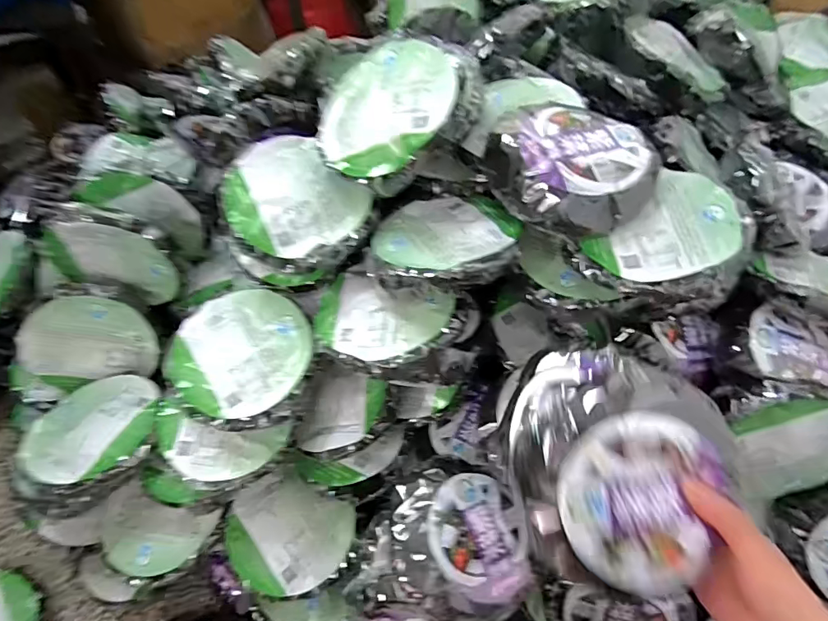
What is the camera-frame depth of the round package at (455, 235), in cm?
51.8
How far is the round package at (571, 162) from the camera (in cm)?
48.6
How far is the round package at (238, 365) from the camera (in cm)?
55.9
